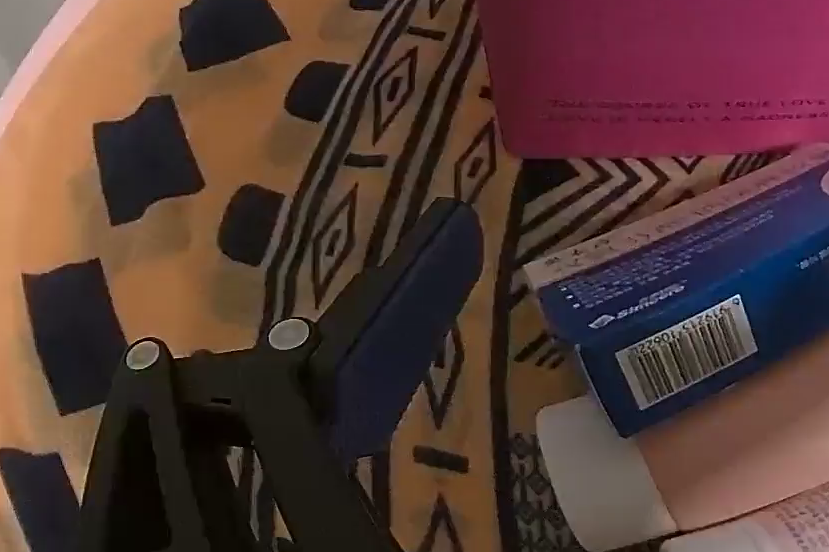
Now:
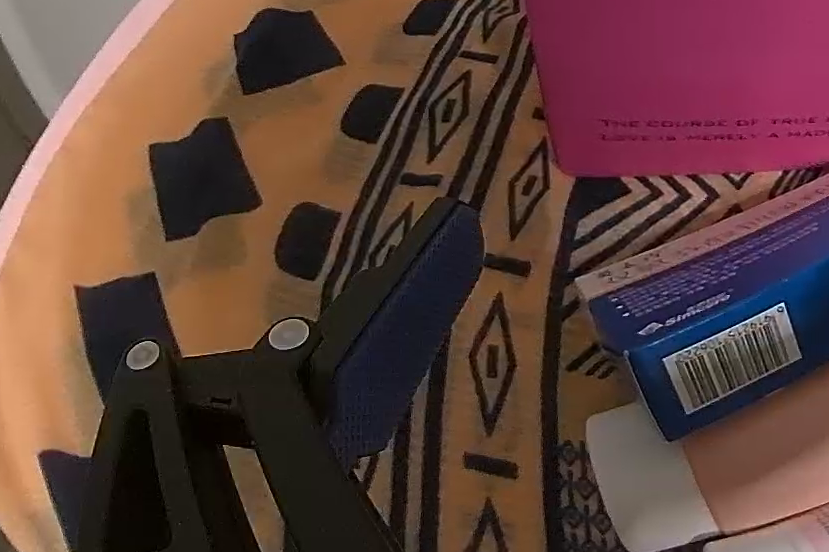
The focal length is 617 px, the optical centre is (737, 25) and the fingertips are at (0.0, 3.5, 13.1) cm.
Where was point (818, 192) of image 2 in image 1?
[772, 178]
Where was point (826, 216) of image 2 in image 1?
[782, 204]
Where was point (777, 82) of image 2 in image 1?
[731, 65]
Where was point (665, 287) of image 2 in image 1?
[616, 276]
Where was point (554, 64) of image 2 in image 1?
[502, 41]
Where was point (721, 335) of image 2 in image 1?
[676, 328]
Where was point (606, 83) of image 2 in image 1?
[556, 62]
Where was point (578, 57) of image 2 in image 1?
[527, 35]
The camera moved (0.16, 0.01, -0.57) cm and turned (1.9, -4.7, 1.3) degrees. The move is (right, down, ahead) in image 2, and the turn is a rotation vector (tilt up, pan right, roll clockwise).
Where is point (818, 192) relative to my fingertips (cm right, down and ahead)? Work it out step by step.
Same point in image 1: (772, 178)
Lens distortion: small
Corrected for the turn = (772, 178) rotated by (-1.9, 4.7, -1.3) degrees = (827, 200)
Shift in x = 827 - 818 = 9 px, too small to triangulate
Depth by eye ~ 18.8 cm
Right of the camera ~ 2.5 cm
Down from the camera ~ 5.3 cm
From the fingertips = (right, down, depth) - fingertips = (2.5, 5.3, 18.8) - (0.0, 3.5, 13.1) = (2.5, 1.8, 5.7) cm
If I closed now, would that point be between the fingertips? no
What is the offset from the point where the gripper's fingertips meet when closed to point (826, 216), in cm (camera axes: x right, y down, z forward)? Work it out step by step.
Same point in image 1: (782, 204)
Lens distortion: too large to triangulate
Depth by eye ~ 16.2 cm
Right of the camera ~ 2.4 cm
Down from the camera ~ 5.2 cm
From the fingertips = (right, down, depth) - fingertips = (2.4, 5.2, 16.2) - (0.0, 3.5, 13.1) = (2.4, 1.7, 3.1) cm
If I closed now, would that point be between the fingertips? no
